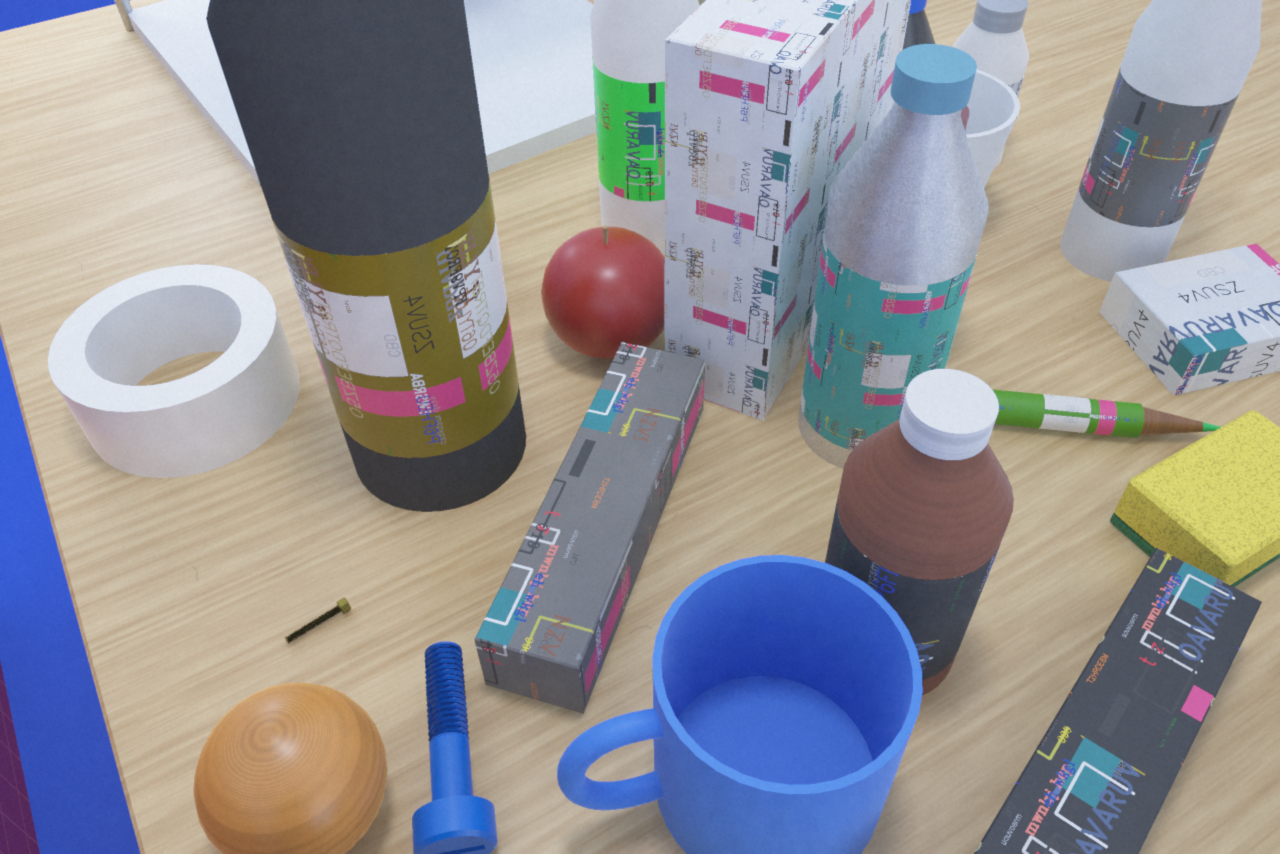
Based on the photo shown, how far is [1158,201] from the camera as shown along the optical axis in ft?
1.870

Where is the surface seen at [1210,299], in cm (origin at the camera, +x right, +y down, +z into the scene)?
(30.5, -6.8, 55.5)

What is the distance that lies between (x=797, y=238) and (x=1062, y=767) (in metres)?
0.247

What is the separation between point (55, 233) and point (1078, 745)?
64.9 centimetres

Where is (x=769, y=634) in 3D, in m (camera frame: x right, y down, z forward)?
(0.051, 0.082, 0.412)

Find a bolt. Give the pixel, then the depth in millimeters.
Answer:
(334, 611), 461 millimeters

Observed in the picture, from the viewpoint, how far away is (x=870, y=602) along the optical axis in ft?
1.204

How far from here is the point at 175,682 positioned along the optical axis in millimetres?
443

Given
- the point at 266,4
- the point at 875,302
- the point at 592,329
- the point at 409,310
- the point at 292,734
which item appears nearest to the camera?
the point at 266,4

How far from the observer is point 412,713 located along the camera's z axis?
431mm

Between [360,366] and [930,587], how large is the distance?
0.244 m

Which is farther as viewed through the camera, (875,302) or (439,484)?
(439,484)

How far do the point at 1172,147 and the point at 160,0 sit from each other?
0.799 m

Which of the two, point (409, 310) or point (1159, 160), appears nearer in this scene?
point (409, 310)

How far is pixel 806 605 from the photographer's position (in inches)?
15.45

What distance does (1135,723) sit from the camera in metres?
0.385

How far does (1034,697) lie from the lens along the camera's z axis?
432mm

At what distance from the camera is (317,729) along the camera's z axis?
359mm
